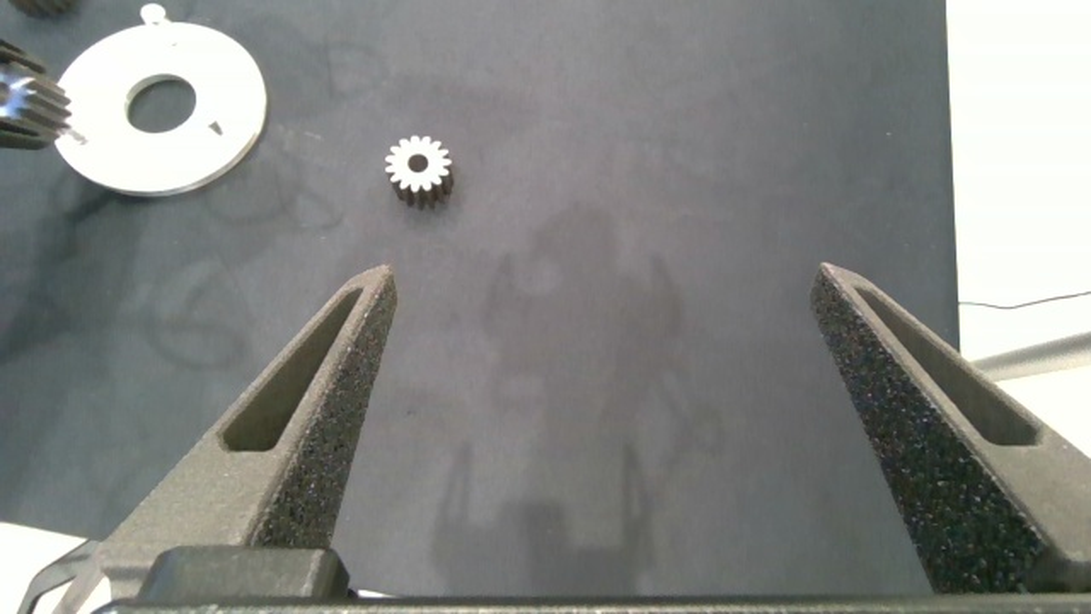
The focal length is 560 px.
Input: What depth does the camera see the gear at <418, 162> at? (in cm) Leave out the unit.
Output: 37.6
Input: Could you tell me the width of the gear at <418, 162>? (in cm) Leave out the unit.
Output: 4.3
